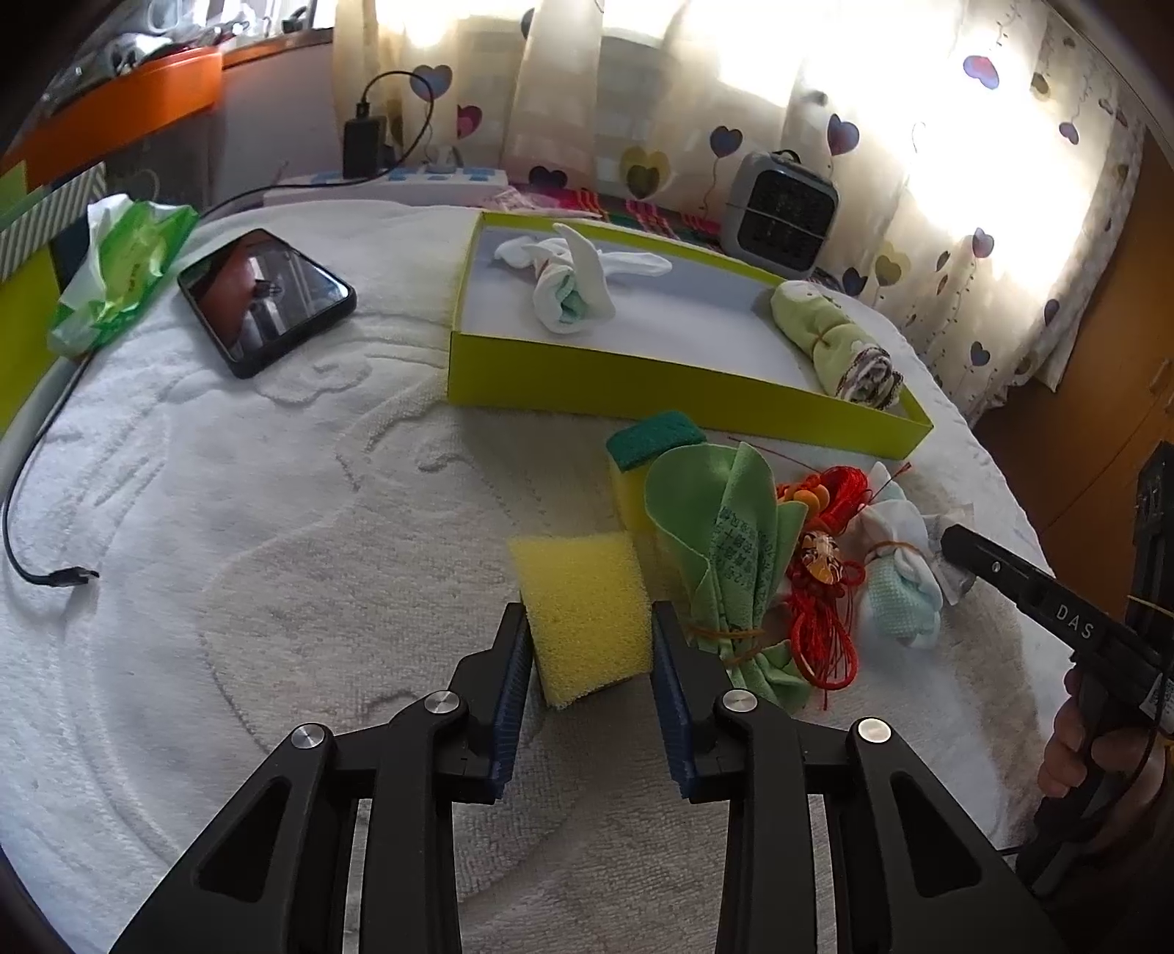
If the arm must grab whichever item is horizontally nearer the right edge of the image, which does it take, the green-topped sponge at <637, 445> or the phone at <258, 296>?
the green-topped sponge
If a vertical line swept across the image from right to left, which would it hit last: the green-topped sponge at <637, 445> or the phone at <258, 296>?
the phone
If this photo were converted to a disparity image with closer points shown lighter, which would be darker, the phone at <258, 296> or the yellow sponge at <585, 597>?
the phone
